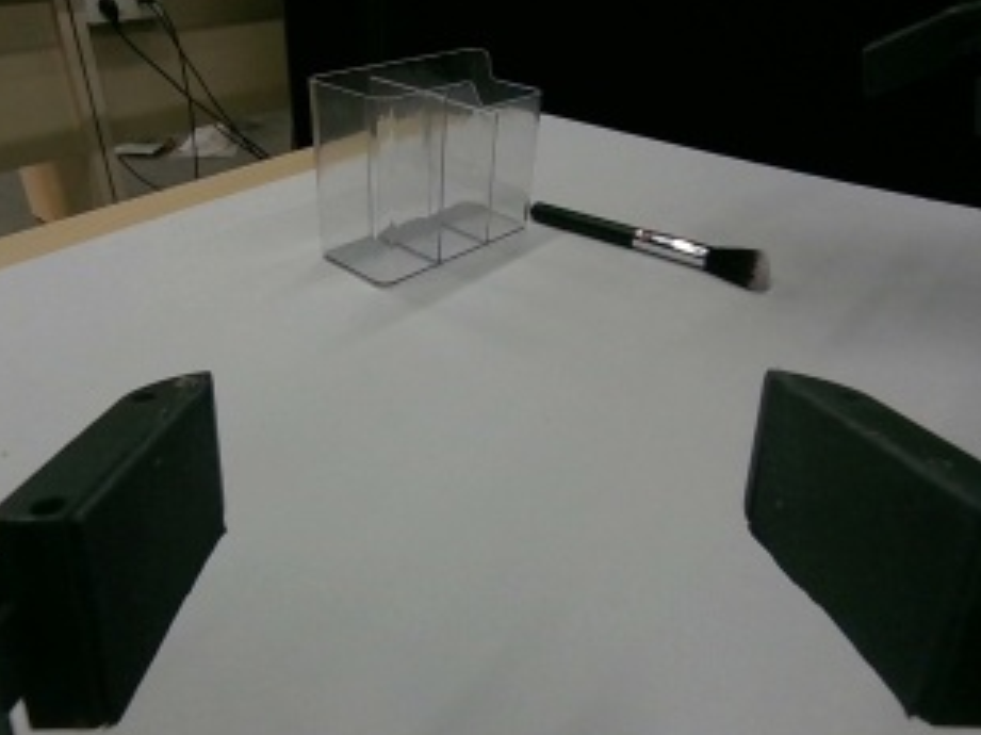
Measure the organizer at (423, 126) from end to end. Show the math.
True size ≈ 12.0 cm
Endpoints: (421, 59), (437, 263)
Size in pixels = √((437 - 421)² + (263 - 59)²) = 205 px
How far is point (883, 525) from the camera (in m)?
0.076
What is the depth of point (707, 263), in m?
0.408
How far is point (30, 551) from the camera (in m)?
0.064
